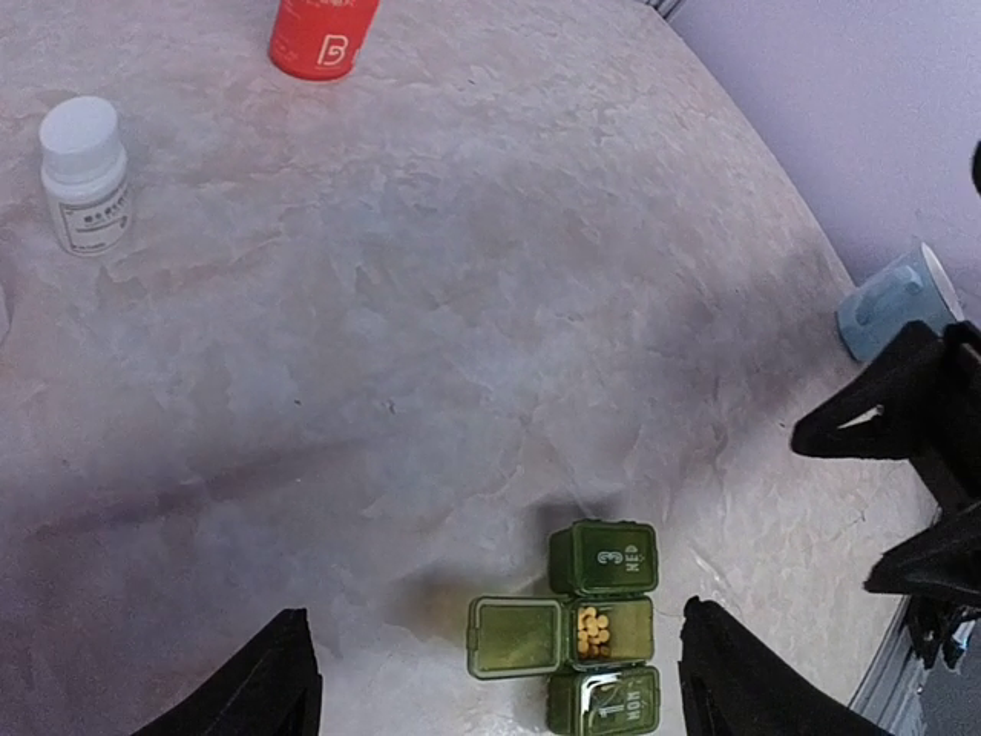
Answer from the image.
<question>Someone says the blue mug is farther from the camera than the white pill bottle at (83, 154). Are they right?</question>
<answer>yes</answer>
<question>From the camera's view, which side of the blue mug should I push, left or right, to slide it toward the white pill bottle at (83, 154)?</question>
<answer>right</answer>
<question>Turned upside down by a half turn, would the image show the blue mug in its right half?</question>
<answer>no</answer>
<question>If you set aside whichever of the white pill bottle at (83, 154) and the blue mug is farther from the camera, is the white pill bottle at (83, 154) what remains?</question>
<answer>yes</answer>
<question>Which way should the gripper drift, right or left, to steer clear of the white pill bottle at (83, 154)?</question>
<answer>right</answer>
